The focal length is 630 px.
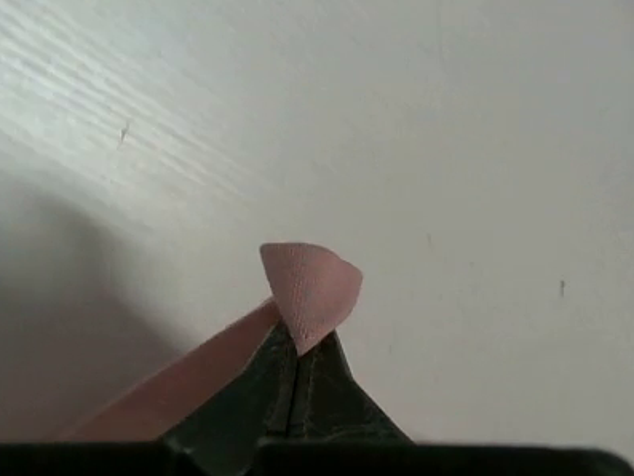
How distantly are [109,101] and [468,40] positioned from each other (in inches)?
7.01

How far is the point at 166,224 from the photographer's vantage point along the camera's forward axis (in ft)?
0.794

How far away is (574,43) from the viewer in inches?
13.99

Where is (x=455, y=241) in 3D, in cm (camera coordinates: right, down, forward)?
(7.3, 0.2, 33.1)

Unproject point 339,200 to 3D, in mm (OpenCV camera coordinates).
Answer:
(10, -17, 285)

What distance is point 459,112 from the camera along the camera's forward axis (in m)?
0.316

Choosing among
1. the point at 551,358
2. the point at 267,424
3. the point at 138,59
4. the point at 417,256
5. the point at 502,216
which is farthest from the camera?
the point at 551,358

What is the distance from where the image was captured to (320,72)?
267 mm

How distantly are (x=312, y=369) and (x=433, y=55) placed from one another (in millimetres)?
227

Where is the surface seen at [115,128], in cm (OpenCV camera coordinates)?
(-7.1, -3.9, 22.6)

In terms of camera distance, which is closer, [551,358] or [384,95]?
[384,95]

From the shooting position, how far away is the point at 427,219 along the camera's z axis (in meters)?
0.316

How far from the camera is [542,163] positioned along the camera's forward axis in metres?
0.358

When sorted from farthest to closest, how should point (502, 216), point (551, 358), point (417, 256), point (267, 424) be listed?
point (551, 358) → point (502, 216) → point (417, 256) → point (267, 424)

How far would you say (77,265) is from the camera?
0.741ft

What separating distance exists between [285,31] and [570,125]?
0.647 feet

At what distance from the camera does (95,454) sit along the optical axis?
0.034 meters

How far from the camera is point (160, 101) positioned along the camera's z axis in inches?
9.17

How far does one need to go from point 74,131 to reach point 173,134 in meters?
0.035

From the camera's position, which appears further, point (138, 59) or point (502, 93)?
point (502, 93)

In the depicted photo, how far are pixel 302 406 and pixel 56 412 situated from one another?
170 millimetres

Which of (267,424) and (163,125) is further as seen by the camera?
(163,125)

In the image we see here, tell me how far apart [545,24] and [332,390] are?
0.990 ft
